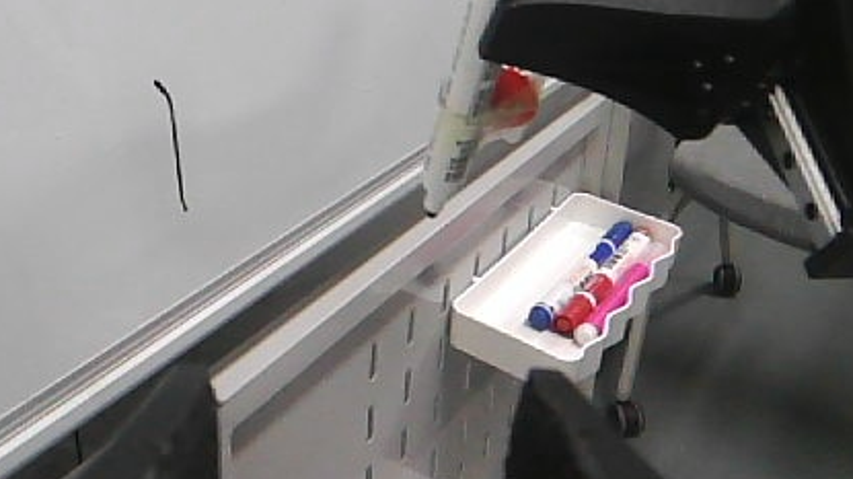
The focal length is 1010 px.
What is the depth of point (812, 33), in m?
0.261
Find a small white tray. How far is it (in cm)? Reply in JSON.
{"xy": [488, 319], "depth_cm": 62.7}
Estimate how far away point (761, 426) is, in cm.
160.7
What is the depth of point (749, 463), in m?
1.533
